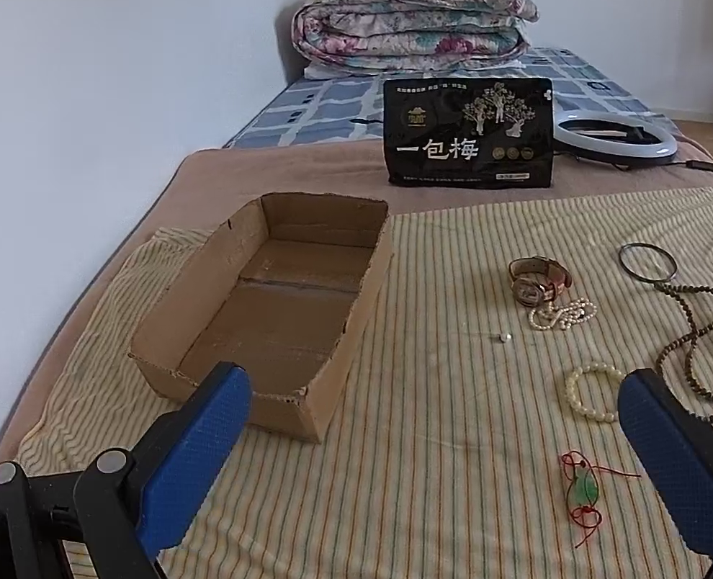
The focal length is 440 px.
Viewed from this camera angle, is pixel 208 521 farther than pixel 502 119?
No

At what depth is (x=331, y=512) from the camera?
27.9 centimetres

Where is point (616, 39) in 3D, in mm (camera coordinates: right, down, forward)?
(1040, -1025, 1385)

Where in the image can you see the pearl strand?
(560,315)

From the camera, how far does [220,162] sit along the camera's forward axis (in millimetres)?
751

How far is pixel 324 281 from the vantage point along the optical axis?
1.512ft

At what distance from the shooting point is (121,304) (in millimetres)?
471

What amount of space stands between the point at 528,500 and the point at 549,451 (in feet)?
0.14

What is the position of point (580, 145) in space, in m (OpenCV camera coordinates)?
(0.341, -0.220, 0.597)

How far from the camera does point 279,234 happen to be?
52.7 centimetres

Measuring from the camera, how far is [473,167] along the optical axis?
1.890ft

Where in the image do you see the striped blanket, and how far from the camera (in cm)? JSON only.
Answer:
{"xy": [430, 507], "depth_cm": 27.1}

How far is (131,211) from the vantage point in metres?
0.63

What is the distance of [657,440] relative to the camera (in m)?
0.08

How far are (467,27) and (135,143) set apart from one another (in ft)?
3.27

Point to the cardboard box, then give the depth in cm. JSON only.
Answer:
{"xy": [269, 321], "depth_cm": 42.3}

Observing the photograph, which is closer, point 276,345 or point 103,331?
point 276,345

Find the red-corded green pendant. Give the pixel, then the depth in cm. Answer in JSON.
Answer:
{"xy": [587, 487], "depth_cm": 25.3}

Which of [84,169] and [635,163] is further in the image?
[635,163]

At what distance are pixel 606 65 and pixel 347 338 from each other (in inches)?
71.21

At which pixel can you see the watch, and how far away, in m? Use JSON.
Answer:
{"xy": [537, 277], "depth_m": 0.422}

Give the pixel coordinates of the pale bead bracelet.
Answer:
(593,394)

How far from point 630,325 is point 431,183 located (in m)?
0.34
